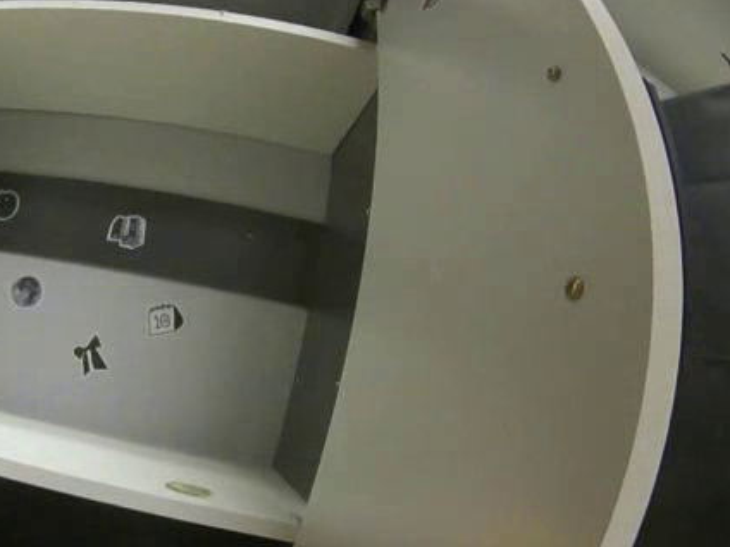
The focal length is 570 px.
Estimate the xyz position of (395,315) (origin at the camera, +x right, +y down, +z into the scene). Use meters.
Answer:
(0.018, 0.027, 0.329)

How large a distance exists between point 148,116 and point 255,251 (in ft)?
0.748

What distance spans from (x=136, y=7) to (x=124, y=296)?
0.357m

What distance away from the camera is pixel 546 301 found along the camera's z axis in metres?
0.196

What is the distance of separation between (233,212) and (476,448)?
0.482 m

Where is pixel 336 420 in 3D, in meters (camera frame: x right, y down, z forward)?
(-0.017, 0.113, 0.369)

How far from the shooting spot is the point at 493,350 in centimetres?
22.2

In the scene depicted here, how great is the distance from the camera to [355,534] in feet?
0.919

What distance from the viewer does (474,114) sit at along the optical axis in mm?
275

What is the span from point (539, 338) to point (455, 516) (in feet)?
0.280

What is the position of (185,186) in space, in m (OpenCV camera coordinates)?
(-0.200, -0.118, 0.615)

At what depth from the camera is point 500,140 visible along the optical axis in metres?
0.246

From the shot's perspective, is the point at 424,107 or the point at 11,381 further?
the point at 11,381

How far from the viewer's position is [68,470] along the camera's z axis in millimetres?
320

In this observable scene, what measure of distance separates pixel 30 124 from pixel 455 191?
560mm

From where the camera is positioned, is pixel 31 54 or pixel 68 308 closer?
pixel 31 54

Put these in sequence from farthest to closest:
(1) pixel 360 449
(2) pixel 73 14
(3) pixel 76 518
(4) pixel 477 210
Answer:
(3) pixel 76 518 > (2) pixel 73 14 > (1) pixel 360 449 > (4) pixel 477 210

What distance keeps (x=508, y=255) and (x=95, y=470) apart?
33.4cm

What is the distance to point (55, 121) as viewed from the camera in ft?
1.943

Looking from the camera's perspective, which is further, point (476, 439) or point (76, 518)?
point (76, 518)

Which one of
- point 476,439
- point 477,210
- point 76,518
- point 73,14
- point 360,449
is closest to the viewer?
point 476,439

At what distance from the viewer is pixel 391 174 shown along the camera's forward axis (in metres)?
0.388

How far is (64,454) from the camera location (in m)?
0.360
